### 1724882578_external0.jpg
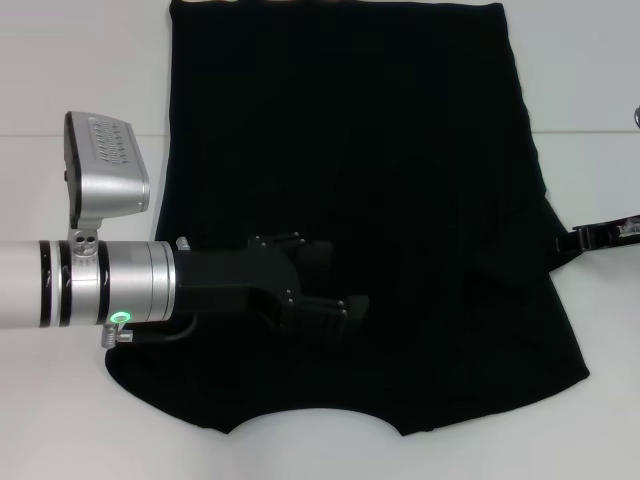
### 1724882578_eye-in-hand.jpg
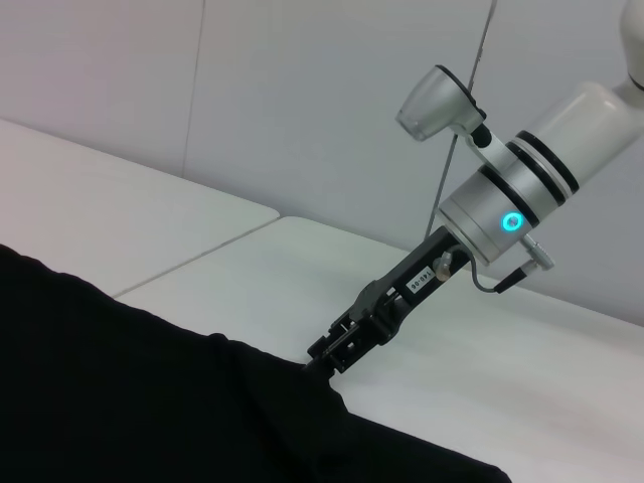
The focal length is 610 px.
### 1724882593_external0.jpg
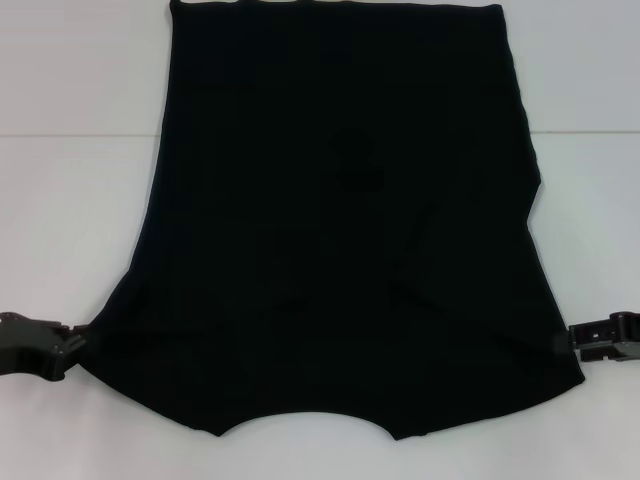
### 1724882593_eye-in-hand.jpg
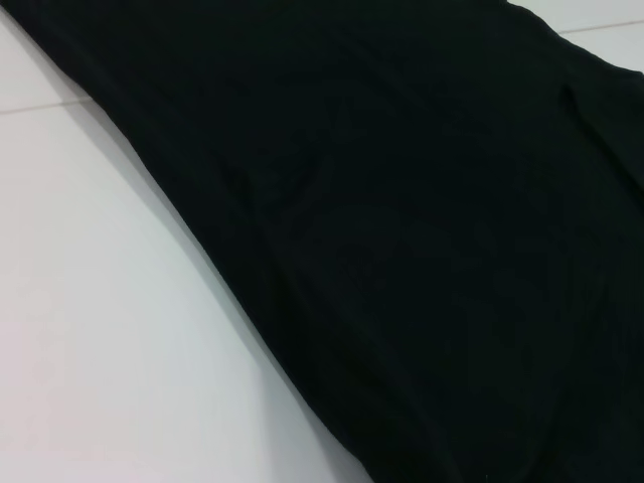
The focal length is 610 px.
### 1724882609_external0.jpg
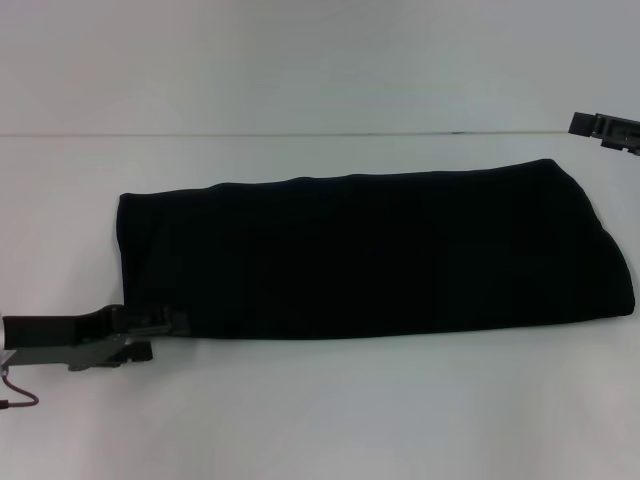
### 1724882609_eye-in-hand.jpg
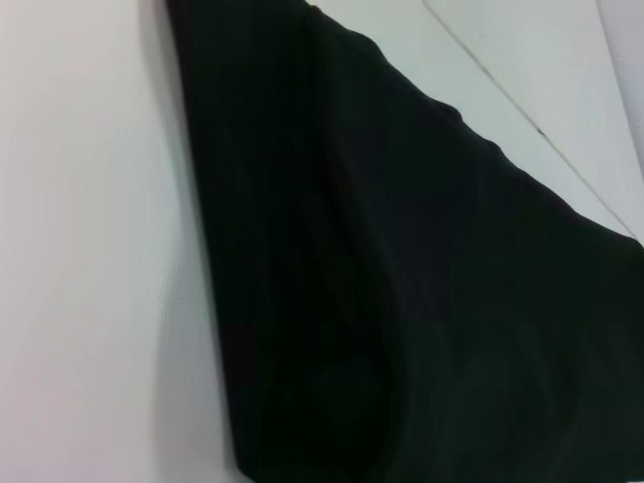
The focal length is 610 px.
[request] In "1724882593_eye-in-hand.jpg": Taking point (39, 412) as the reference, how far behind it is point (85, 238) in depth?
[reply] 0.051 meters
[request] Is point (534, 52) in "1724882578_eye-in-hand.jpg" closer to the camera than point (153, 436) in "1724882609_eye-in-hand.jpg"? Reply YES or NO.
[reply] NO
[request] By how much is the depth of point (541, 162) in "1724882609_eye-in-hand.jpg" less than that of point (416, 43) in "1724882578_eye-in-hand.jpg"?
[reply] 0.249 meters
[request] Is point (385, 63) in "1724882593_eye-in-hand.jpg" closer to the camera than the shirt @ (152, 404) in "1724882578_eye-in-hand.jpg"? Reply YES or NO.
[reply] NO
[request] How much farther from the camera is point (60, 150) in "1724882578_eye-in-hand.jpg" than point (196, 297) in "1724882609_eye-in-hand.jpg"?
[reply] 0.740 meters
